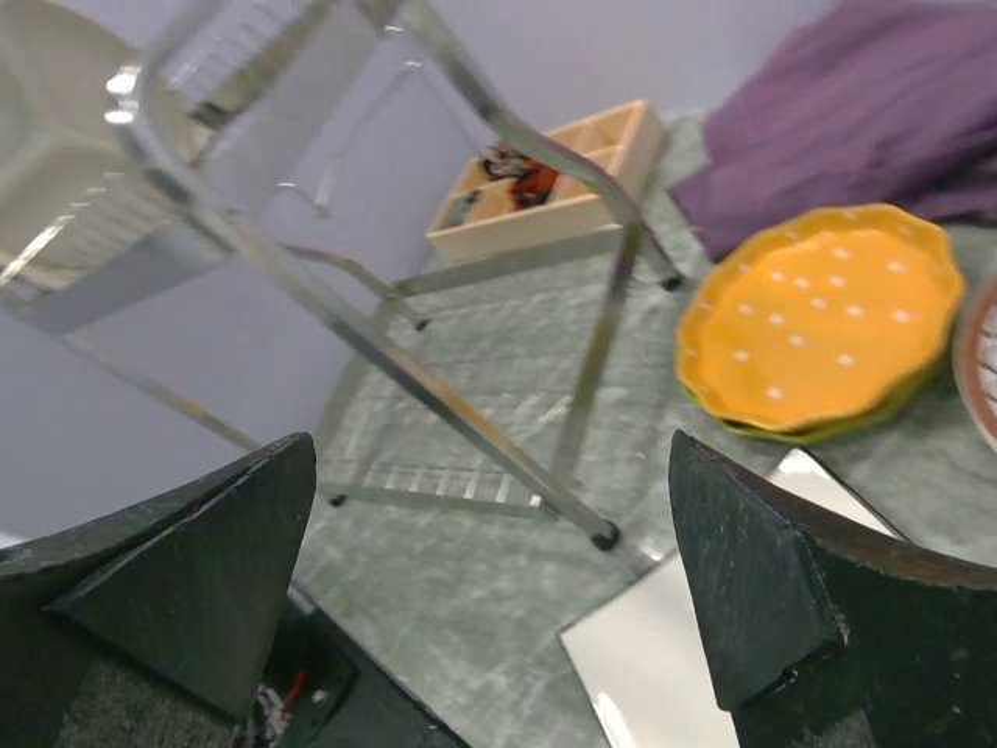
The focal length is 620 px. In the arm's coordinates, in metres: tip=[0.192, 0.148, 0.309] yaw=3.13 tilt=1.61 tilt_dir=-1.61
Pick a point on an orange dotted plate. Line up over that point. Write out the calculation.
Orange dotted plate: pixel (835, 303)
Going straight down, the gripper lands at: (844, 711)
Error right in the picture ≈ 0.088 m
Error up in the picture ≈ 0.248 m
Picture right, in the arm's axes = (cos(yaw), sin(yaw)) = (cos(3.13), sin(3.13)) = (-1.000, 0.012)
Picture up, in the arm's axes = (-sin(yaw), cos(yaw)) = (-0.012, -1.000)
Move = error right × picture right + error up × picture up = 0.088 × (-1.000, 0.012) + 0.248 × (-0.012, -1.000) = (-0.091, -0.247) m
New position = tip + move = (0.192, 0.148) + (-0.091, -0.247) = (0.101, -0.099) m
Length of the move = √((-0.091)² + (-0.247)²) = 0.263 m
Lined up to begin with (within 0.02 m)? 0.263 ≥ 0.02, so no
